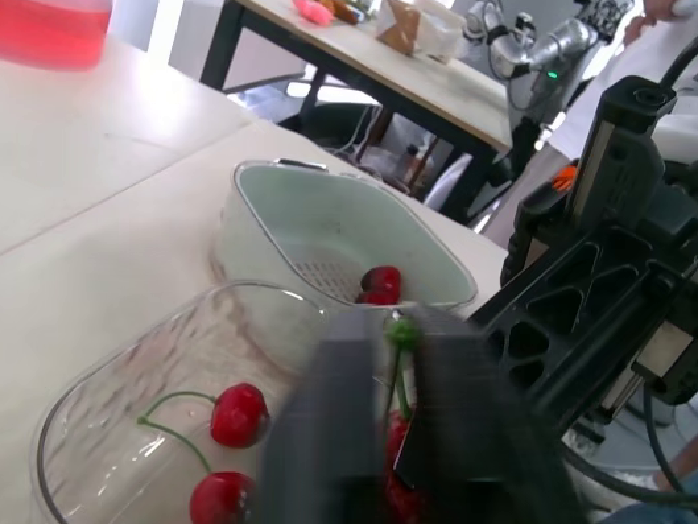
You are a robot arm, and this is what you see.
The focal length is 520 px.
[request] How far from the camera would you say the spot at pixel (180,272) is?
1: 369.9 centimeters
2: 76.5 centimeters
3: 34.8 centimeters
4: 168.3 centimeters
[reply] 3
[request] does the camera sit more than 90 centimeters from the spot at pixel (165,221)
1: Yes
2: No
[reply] 2
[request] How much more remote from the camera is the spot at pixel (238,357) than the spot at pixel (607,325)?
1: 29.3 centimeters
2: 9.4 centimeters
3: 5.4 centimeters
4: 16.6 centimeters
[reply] 4
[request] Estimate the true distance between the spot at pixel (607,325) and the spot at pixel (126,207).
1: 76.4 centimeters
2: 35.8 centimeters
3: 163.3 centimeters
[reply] 2
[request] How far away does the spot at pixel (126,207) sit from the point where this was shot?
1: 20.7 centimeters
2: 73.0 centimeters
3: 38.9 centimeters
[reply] 3
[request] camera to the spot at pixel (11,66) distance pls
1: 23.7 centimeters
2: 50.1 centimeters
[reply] 2
